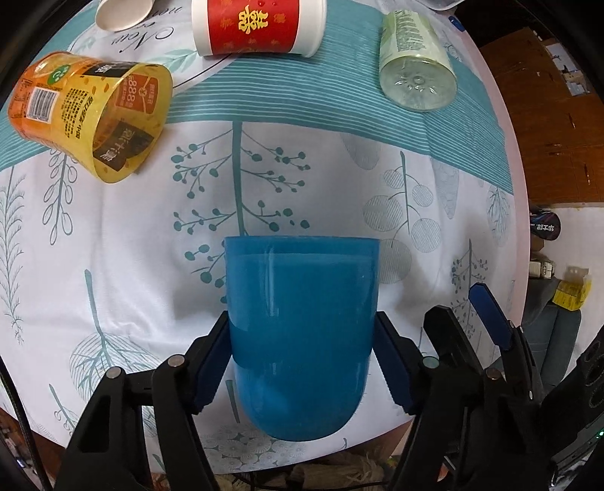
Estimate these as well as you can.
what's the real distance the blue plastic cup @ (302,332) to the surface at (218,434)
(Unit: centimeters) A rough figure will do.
13 centimeters
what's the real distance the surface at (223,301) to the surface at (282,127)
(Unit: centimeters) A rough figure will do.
11 centimeters
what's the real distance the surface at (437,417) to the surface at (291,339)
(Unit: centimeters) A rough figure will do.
6 centimeters
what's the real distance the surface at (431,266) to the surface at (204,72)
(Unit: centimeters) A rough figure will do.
23 centimeters
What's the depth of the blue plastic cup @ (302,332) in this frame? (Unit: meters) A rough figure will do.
0.08 meters
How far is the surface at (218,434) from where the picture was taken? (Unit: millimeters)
126 millimeters
